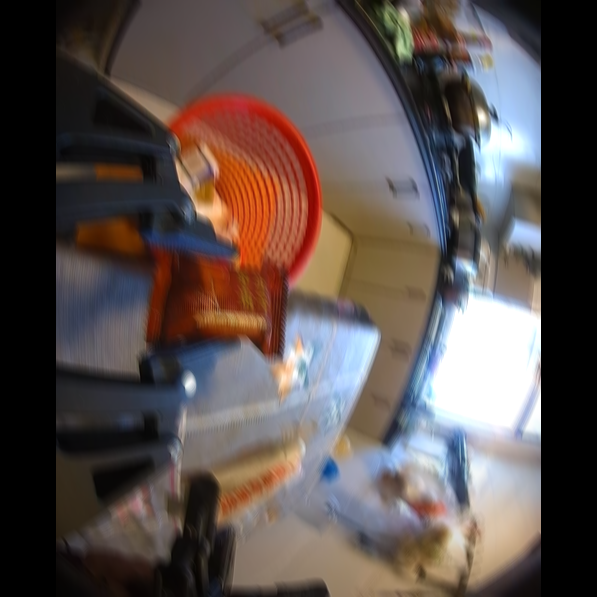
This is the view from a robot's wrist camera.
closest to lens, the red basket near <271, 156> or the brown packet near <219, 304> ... brown packet
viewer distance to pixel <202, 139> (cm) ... 19.6
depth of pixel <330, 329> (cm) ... 36.6
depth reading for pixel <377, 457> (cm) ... 116.3
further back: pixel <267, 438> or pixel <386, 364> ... pixel <386, 364>
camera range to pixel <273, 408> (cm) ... 30.4
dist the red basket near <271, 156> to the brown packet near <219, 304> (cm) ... 23.3
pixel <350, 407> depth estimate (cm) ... 58.7
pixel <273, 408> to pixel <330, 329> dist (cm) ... 15.3
